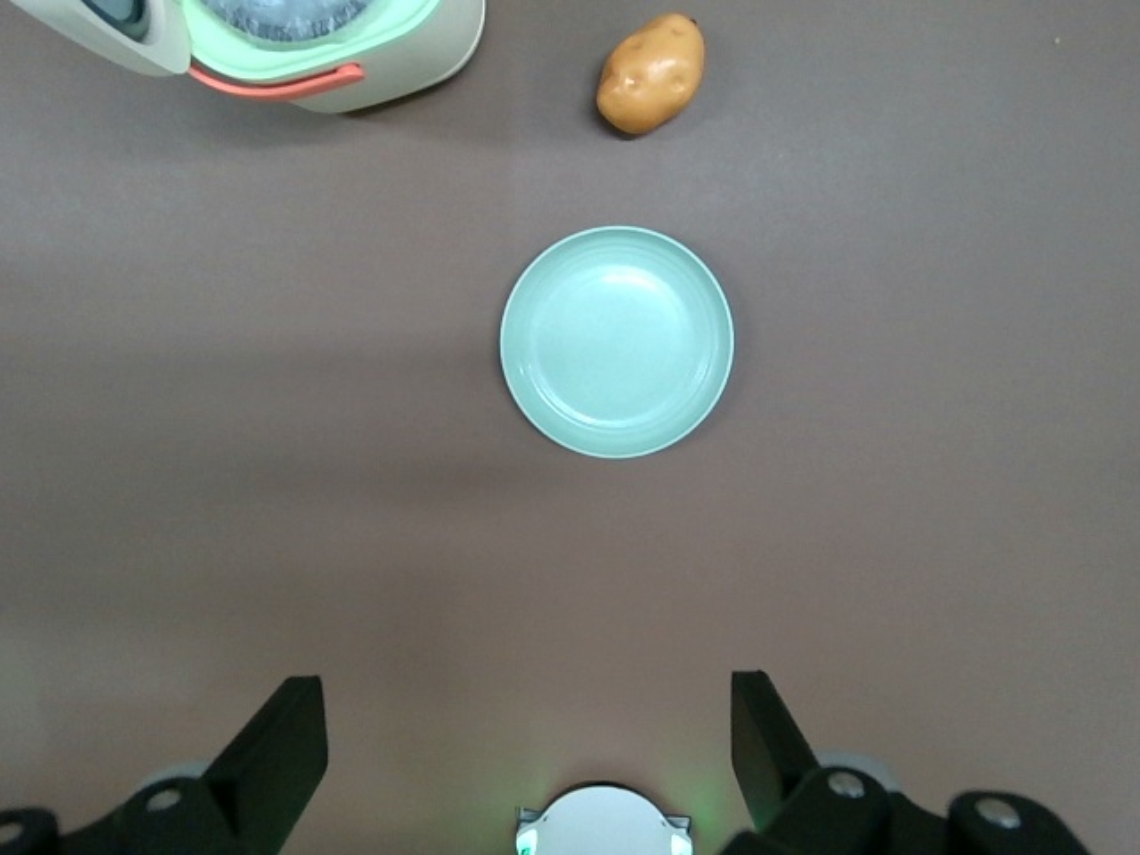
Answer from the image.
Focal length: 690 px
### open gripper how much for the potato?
Close to 9.0 centimetres.

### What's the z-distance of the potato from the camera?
Around 50.8 centimetres.

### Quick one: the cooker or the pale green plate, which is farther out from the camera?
The pale green plate, I'd say.

